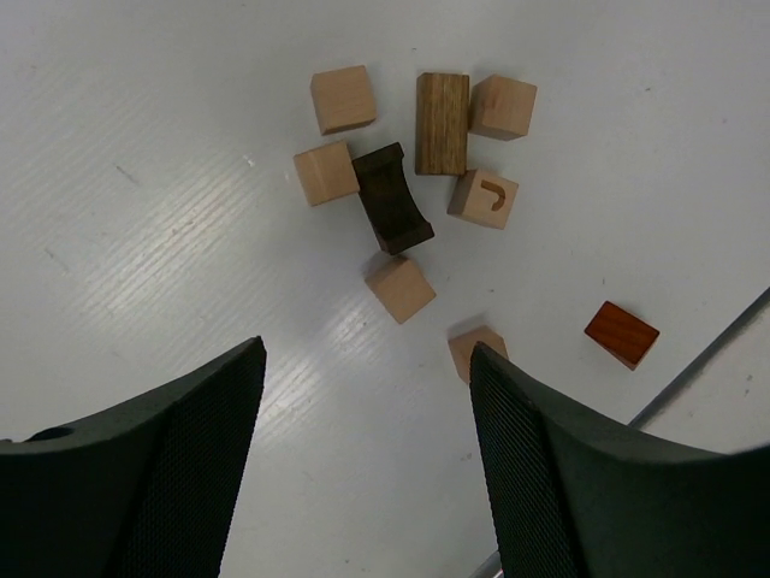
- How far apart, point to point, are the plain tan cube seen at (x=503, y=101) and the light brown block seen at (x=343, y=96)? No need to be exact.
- ~95 mm.
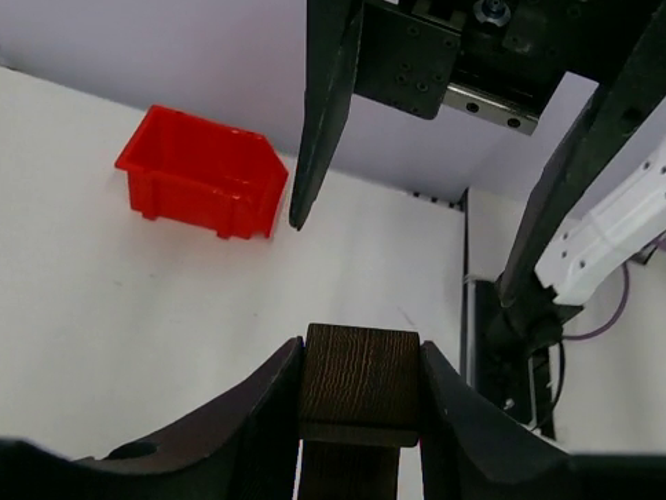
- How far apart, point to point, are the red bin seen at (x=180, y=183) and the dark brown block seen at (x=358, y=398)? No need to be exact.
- ~530 mm.
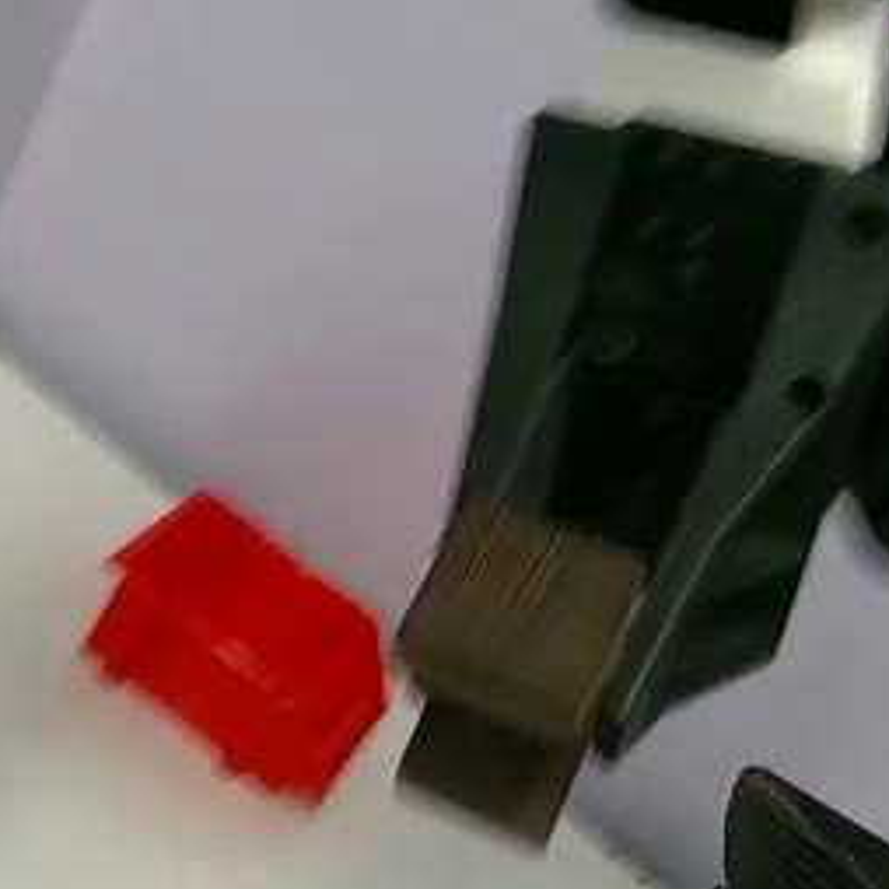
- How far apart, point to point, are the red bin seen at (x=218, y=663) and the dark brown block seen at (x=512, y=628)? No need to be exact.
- ~587 mm.
